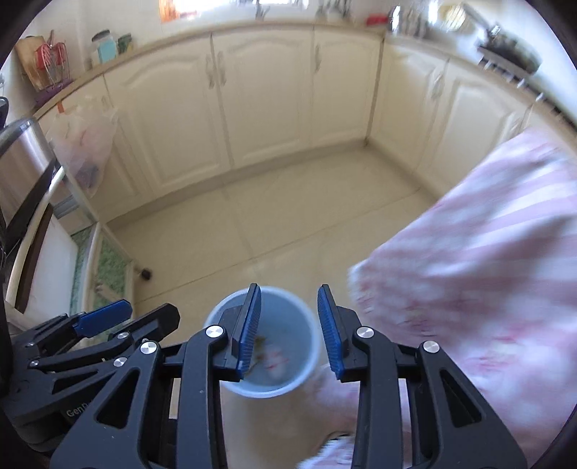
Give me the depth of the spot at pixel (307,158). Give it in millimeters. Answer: Roughly 1208 millimeters.
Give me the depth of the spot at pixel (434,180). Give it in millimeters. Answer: Roughly 932 millimeters.
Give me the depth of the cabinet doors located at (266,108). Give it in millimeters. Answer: Roughly 877 millimeters.
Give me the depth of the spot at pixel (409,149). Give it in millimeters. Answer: Roughly 1007 millimeters.
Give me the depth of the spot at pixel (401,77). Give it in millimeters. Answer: Roughly 806 millimeters.
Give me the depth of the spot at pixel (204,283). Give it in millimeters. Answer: Roughly 779 millimeters.
